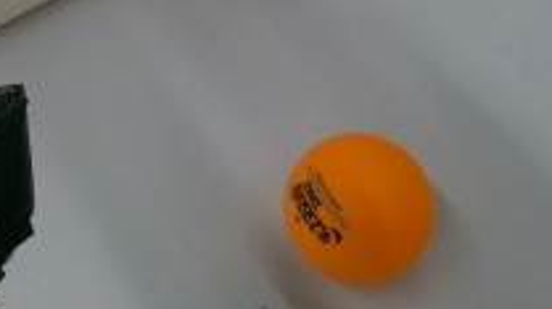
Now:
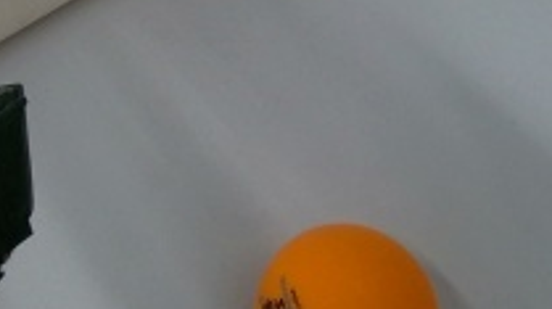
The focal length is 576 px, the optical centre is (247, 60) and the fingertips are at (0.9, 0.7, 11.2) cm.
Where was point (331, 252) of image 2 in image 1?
[349, 148]
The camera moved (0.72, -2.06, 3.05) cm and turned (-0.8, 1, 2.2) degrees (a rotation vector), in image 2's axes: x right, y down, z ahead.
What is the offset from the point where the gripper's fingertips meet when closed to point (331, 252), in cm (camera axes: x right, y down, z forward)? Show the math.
Match in image 1: (349, 148)
Lens distortion: small
Corrected for the turn = (349, 148) rotated by (0.8, -1, -2.2) degrees = (342, 136)
Shift in y = 136 - 252 = -116 px
Pixels from centre = 136 - 60 = 76 px
Depth = (focal length * move down - pixels from centre * move ahead) / shift = (576 * (-2.06) - 76 * 3.05) / (-116) = (-1186.56 - 231.8) / (-116) = -1418.36 / (-116) = 12.2 cm
Right of the camera = (x - centre x) * depth / focal length = (331 - 247) * 12.2 / 576 = 1.8 cm
Down from the camera = (y - centre y) * depth / focal length = (252 - 60) * 12.2 / 576 = 4.1 cm
Offset = (right, down, depth) - fingertips = (1.8, 4.1, 12.2) - (0.9, 0.7, 11.2) = (0.9, 3.4, 1.0) cm
Is that point where the fingertips would close? no
